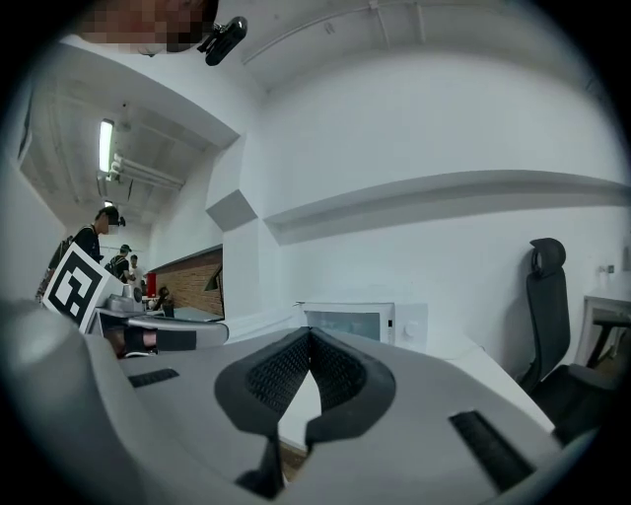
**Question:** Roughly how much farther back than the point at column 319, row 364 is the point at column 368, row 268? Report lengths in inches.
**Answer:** That's about 25.3 in.

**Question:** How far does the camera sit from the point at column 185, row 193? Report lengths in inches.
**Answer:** Depth: 70.2 in.

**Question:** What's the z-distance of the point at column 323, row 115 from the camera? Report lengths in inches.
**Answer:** The depth is 29.3 in.

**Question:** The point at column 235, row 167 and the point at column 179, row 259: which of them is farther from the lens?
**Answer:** The point at column 179, row 259 is the more distant one.

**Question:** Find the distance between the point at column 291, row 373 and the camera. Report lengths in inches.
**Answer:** About 3.0 in from the camera.

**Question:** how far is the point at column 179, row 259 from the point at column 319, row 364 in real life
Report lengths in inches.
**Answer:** roughly 98.4 in

